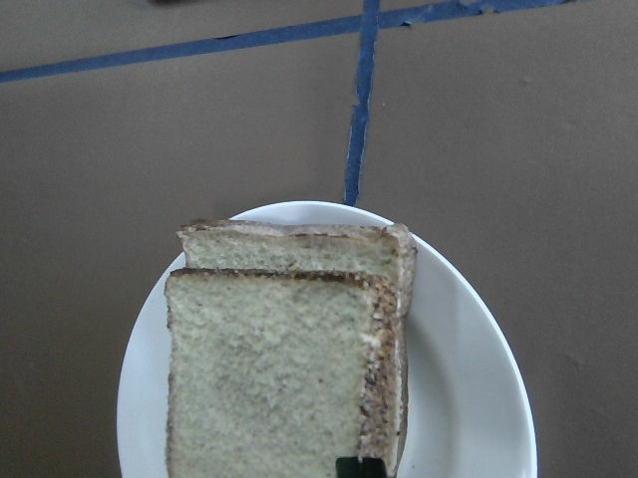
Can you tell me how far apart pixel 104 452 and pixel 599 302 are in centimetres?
28.6

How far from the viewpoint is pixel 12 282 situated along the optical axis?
13.51 inches

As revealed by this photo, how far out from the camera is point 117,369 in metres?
0.289

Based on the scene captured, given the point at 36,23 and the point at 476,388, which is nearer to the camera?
the point at 476,388

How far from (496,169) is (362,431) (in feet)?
0.428

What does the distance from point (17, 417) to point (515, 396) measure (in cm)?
32.7

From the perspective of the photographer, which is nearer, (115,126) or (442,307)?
(442,307)

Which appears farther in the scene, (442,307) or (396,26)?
(396,26)

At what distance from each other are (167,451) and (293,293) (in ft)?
0.295

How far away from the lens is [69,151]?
339 millimetres

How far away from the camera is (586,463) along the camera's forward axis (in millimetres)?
183

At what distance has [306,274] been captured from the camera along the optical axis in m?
0.182

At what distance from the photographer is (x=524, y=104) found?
0.214 m

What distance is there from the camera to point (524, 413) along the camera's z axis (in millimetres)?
167

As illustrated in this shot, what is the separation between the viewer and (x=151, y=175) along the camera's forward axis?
0.302m

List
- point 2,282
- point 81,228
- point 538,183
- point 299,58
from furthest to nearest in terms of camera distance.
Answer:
point 2,282 > point 81,228 > point 299,58 > point 538,183

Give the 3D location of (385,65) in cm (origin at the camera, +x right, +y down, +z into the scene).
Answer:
(3.5, -9.2, 24.5)

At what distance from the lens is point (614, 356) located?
0.607 feet

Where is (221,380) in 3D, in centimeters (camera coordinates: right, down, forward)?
(-4.0, 5.8, 18.7)

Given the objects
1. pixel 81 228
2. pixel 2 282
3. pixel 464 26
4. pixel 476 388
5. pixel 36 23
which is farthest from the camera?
pixel 36 23

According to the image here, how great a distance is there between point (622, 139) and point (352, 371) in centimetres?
15.0

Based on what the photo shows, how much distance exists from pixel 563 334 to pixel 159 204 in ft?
0.776

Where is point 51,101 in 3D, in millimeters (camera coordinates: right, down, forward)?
(-209, -106, 357)
